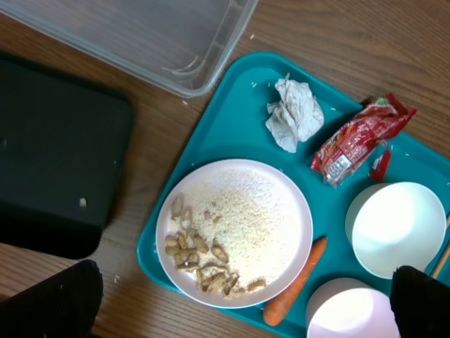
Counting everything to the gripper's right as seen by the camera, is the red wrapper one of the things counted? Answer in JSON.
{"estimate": "yes"}

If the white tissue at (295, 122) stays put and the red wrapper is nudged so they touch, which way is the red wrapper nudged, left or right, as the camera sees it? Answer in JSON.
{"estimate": "left"}

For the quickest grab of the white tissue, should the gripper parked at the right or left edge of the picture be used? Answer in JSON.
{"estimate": "right"}

